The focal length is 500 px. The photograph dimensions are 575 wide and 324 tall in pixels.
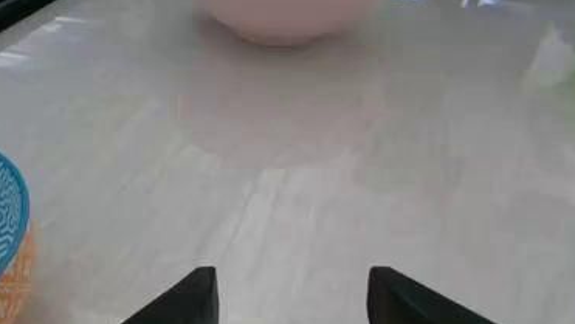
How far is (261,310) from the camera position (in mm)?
239

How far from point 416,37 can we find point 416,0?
0.116 metres

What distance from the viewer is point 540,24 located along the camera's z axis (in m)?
0.612

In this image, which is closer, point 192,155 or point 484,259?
point 484,259

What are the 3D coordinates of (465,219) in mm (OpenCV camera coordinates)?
(108, 36, 315)

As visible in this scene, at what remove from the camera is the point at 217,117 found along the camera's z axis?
369mm

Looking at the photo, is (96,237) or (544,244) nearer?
(96,237)

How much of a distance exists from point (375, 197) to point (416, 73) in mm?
187

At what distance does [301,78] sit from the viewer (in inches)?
17.07

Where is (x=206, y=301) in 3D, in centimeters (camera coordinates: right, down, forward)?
(-1.4, 2.5, 8.7)

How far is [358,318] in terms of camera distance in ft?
0.798

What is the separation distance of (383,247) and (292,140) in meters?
0.108

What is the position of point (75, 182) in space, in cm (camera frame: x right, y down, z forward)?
(-12.8, 1.2, 29.2)

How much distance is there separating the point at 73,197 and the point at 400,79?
0.968ft

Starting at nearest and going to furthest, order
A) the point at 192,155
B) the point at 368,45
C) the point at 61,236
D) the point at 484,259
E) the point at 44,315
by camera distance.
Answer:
the point at 44,315 → the point at 61,236 → the point at 484,259 → the point at 192,155 → the point at 368,45

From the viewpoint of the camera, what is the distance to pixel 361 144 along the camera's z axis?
365 mm

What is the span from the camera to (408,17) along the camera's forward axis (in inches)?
22.79

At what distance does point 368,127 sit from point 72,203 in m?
0.217

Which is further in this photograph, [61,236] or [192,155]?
[192,155]

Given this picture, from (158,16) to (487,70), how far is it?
1.044 ft

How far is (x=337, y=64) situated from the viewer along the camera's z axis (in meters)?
0.461

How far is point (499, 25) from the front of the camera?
0.593m

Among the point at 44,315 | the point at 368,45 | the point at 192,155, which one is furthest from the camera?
the point at 368,45
